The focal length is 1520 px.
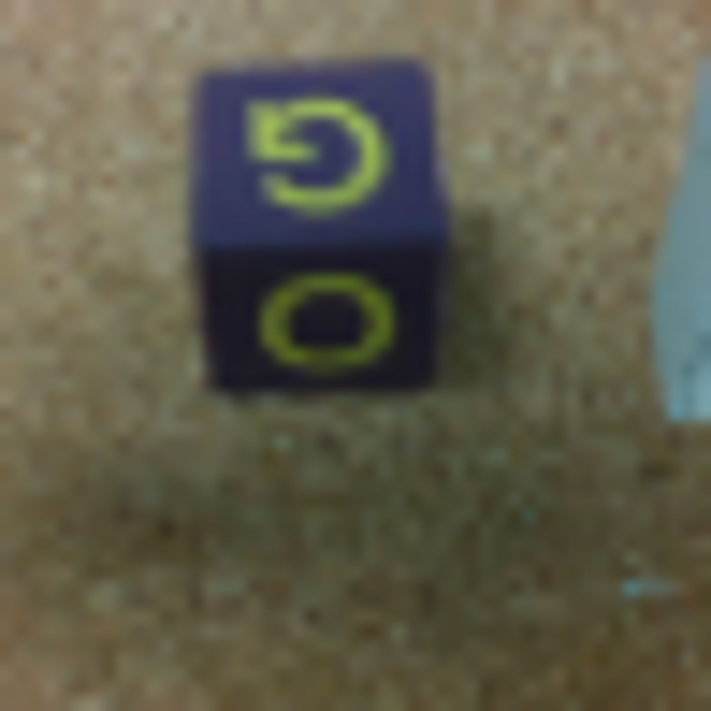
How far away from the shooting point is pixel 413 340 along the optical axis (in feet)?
0.716

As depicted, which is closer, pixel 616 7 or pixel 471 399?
pixel 471 399

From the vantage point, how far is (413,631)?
20.6 centimetres

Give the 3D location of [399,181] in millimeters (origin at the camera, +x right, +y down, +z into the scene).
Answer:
(6, -24, 207)

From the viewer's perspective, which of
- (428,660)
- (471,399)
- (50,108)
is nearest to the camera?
(428,660)

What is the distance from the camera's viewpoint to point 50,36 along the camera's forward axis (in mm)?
273

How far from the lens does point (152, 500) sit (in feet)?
0.714

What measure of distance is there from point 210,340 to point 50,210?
4.8 cm

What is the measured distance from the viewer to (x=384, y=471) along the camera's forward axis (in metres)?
0.221

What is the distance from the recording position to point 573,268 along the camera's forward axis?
0.244m

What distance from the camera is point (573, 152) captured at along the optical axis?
25.9 centimetres

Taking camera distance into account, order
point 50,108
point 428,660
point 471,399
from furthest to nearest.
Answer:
point 50,108 > point 471,399 > point 428,660

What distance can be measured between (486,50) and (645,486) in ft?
0.304

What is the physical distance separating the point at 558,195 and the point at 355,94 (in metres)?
0.050

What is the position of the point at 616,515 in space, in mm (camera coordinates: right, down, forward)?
(37, 23, 218)

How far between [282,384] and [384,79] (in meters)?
0.047

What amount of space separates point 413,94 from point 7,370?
0.074 m

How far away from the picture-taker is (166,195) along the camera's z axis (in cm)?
25.2

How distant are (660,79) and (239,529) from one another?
115mm

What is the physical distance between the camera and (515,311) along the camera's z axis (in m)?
0.238

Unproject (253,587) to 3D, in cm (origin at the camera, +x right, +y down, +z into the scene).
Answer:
(-1.4, 3.2, 21.0)

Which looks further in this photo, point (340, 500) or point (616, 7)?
point (616, 7)

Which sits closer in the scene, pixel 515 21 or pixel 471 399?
pixel 471 399
